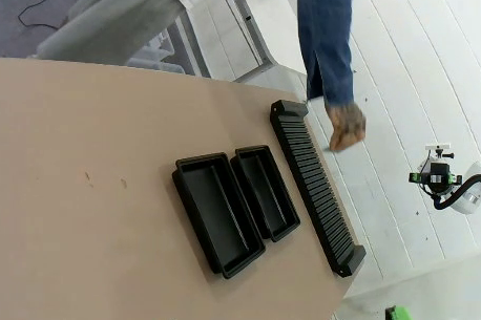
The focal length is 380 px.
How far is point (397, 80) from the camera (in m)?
2.012
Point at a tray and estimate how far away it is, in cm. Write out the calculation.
Position in the image: (205, 182)
Endpoints: (195, 158), (242, 269)
Size in pixels = sqrt((242 - 195)**2 + (269 - 158)**2) = 121 px
True size ~ 19.0 cm
Distance = focal length * true size / size in pixels = 380 * 19.0 / 121 = 59.7 cm
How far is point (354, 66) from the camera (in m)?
2.097
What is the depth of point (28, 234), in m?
0.322
